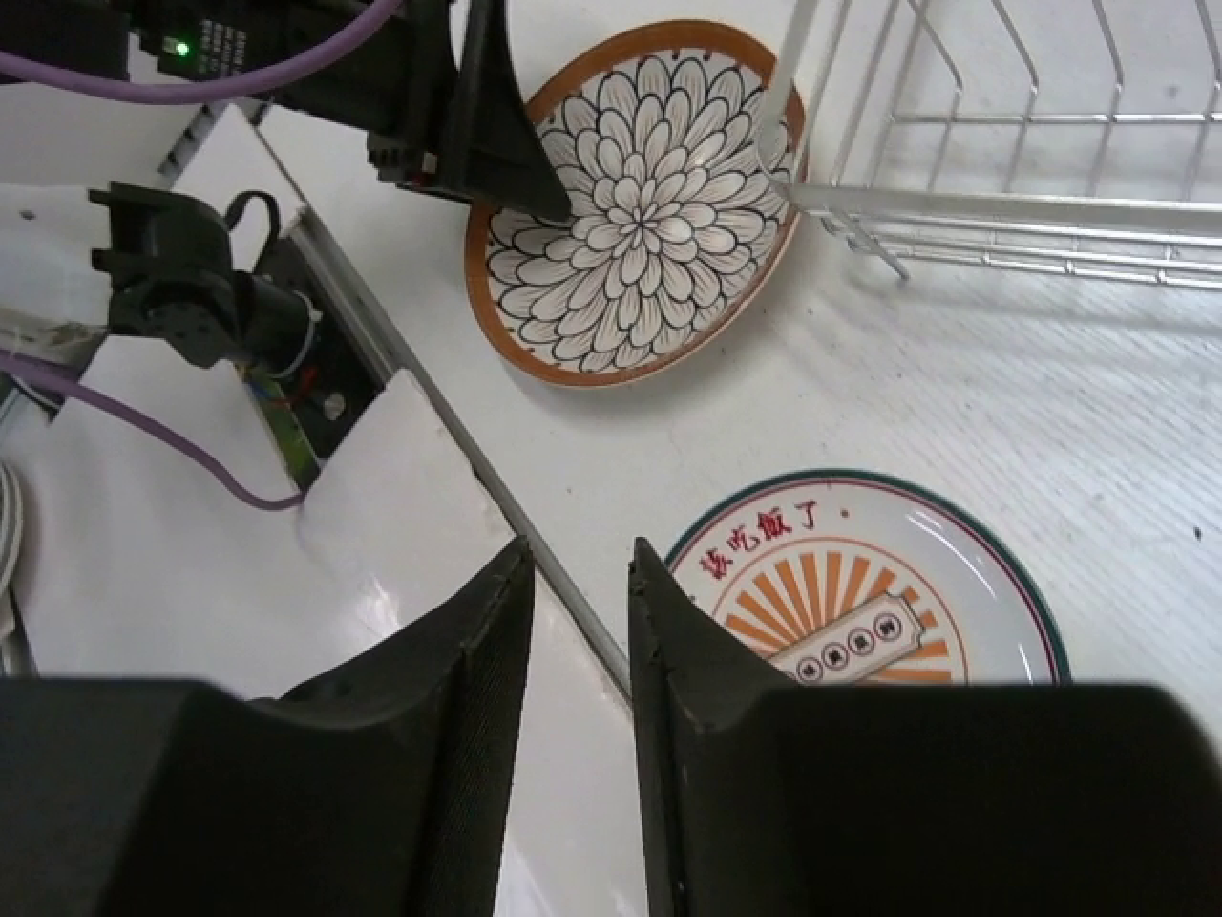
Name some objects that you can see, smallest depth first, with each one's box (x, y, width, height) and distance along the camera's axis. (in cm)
- white wire dish rack: [760, 0, 462, 288], 31.4 cm
- white plate: [666, 470, 403, 214], 32.6 cm
- white plate: [466, 21, 338, 367], 40.9 cm

